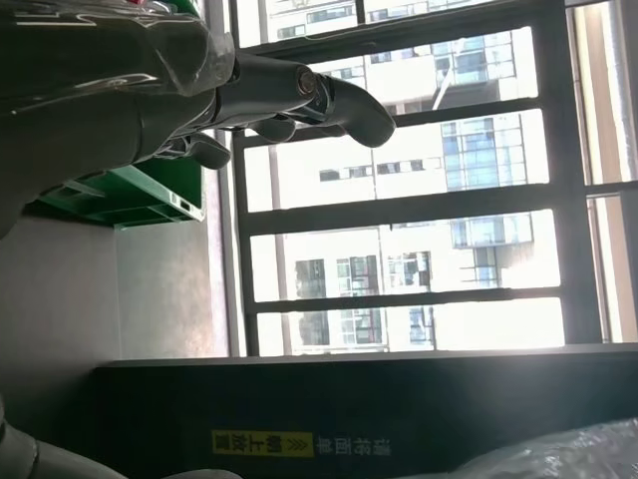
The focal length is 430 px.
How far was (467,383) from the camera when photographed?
36.6 cm

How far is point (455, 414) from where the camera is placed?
0.365 metres

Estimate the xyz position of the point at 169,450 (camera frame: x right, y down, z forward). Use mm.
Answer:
(-146, 207, 406)

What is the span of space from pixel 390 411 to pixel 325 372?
0.063m

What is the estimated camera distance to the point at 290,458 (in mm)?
386

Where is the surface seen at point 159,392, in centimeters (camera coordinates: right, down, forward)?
(-15.8, 15.2, 41.1)

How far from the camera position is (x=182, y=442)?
0.404 meters

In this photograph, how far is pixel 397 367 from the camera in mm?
375

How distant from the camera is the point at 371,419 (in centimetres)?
37.5

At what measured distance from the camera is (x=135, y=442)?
0.412 m

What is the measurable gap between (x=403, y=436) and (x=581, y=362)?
156 mm

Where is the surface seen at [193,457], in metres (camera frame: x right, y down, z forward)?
(-0.121, 0.210, 0.402)

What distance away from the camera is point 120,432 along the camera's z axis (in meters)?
0.416

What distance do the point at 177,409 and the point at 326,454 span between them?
149mm

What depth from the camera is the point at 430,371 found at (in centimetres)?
37.1

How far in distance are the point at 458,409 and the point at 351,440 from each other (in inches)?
3.71
